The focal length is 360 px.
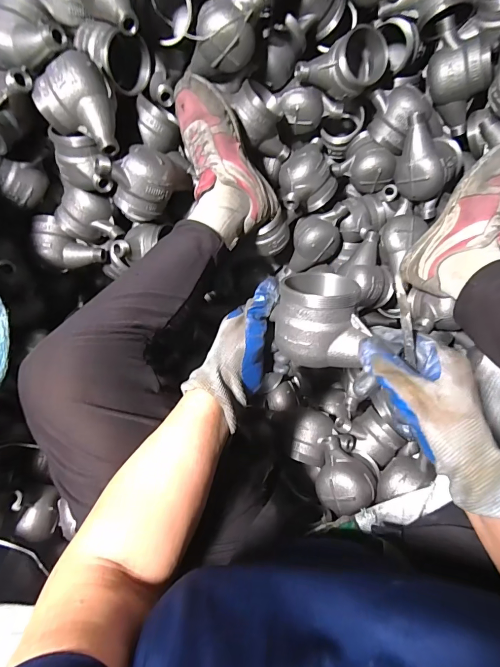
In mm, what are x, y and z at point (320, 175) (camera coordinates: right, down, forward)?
(116, -259, 590)

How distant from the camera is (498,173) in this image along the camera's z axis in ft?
1.583

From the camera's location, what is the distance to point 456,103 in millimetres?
575

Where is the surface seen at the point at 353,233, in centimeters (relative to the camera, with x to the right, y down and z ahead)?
(18.7, -18.2, 65.1)

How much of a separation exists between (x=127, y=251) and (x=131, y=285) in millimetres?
166

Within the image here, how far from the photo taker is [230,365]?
1.156 ft

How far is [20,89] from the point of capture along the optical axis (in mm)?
436

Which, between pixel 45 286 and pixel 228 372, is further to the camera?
pixel 45 286

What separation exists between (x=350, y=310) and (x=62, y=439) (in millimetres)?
285

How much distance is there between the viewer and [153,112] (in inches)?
20.51

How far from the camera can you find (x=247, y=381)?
14.38 inches

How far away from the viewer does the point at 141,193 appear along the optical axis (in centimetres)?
50.1

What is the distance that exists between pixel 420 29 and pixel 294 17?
196 millimetres

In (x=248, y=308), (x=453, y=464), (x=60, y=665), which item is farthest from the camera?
(x=248, y=308)

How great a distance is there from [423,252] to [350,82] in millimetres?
289

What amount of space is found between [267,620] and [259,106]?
61.9 centimetres

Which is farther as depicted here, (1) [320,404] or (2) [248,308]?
(1) [320,404]

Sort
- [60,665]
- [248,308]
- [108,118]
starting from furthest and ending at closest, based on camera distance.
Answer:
[108,118] > [248,308] > [60,665]

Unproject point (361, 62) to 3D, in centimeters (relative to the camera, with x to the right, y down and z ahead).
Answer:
(18.1, -44.1, 58.6)

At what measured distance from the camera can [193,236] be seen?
1.547 ft

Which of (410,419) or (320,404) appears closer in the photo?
(410,419)

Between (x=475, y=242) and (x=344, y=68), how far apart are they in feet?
1.059

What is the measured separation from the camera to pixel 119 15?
16.84 inches
